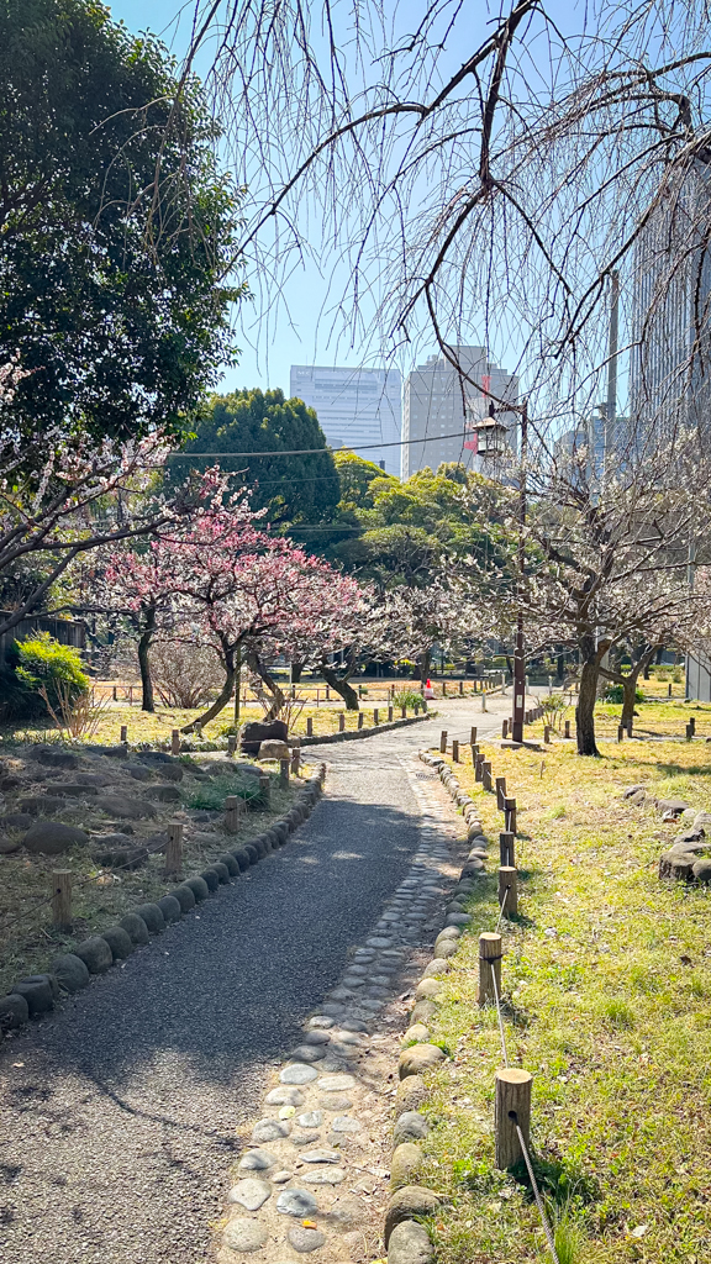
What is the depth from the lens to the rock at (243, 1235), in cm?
272.3
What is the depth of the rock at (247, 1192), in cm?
294.5
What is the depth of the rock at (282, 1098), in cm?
361.7
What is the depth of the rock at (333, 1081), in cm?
377.7
